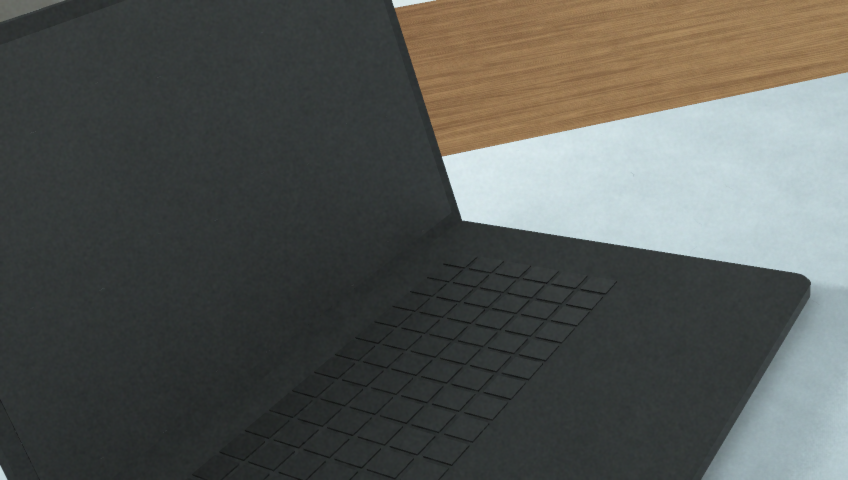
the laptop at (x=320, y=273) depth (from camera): 62 centimeters
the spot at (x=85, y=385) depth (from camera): 50 centimeters
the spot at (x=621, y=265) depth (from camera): 65 centimeters
